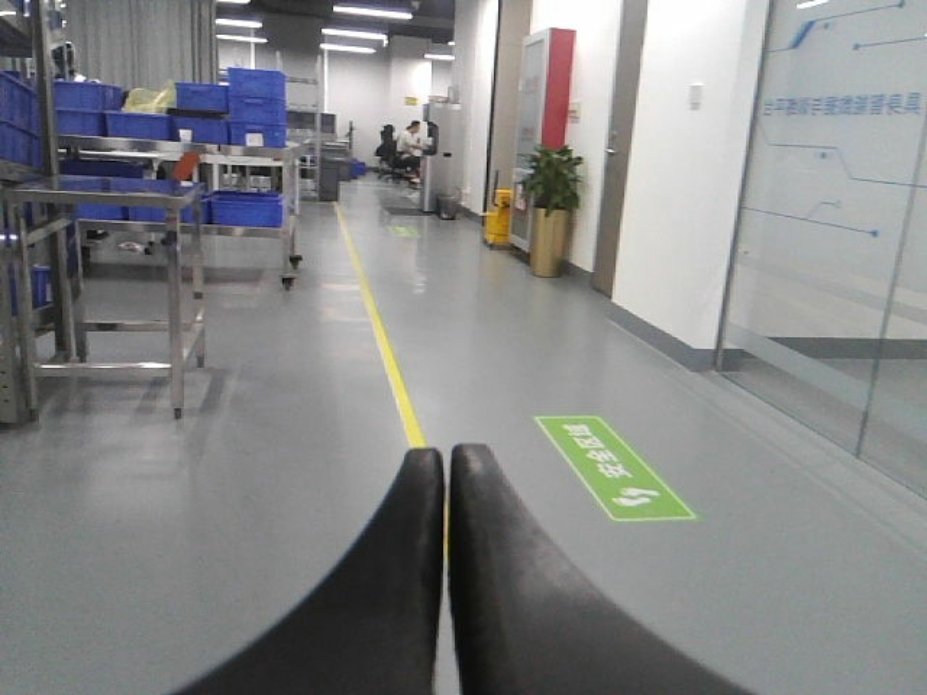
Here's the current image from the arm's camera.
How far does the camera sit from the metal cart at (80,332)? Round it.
287 cm
